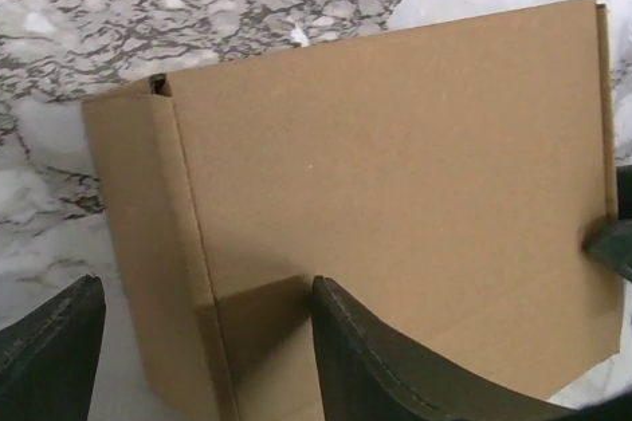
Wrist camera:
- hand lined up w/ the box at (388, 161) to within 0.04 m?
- no
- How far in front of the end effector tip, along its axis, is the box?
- around 0.03 m
